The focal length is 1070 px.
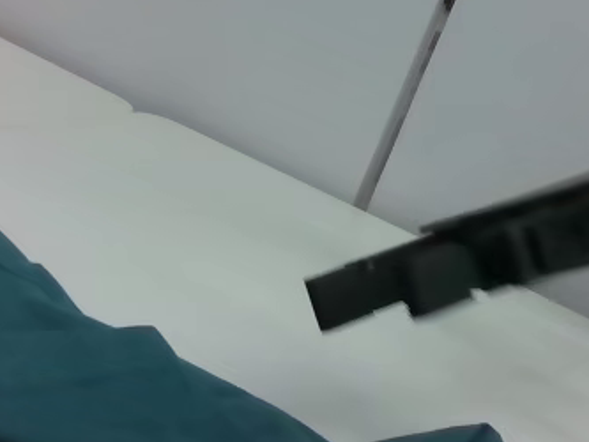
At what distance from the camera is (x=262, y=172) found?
0.79m

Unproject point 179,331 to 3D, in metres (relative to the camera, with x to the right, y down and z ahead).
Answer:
(-0.051, 0.050, 0.479)

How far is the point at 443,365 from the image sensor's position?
1.844ft

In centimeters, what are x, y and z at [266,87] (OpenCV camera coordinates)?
(-2.1, -10.0, 80.8)

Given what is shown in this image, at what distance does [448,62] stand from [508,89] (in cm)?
4.5

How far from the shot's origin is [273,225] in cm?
68.1

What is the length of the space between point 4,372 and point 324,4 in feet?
1.53

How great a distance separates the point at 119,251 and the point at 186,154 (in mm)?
226

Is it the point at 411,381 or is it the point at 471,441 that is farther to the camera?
the point at 411,381

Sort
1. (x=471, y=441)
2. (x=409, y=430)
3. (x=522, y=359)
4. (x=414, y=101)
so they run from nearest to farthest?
1. (x=471, y=441)
2. (x=409, y=430)
3. (x=522, y=359)
4. (x=414, y=101)

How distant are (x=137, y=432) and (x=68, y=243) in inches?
6.80

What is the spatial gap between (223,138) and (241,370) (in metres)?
0.39

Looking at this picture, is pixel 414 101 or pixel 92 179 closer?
pixel 92 179

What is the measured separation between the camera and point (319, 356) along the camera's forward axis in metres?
0.51

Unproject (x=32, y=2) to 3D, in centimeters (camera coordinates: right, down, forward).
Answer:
(-21.2, -17.7, 86.9)

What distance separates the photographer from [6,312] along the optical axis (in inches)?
16.19

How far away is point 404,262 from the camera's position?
1.193 ft

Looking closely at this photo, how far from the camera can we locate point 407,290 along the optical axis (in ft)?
1.20

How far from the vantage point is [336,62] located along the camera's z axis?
2.570ft

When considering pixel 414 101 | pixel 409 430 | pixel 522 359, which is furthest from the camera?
pixel 414 101

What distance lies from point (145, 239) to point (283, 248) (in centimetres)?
10.2

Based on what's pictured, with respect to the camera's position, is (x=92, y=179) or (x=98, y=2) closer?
(x=92, y=179)

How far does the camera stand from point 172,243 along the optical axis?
58.1cm
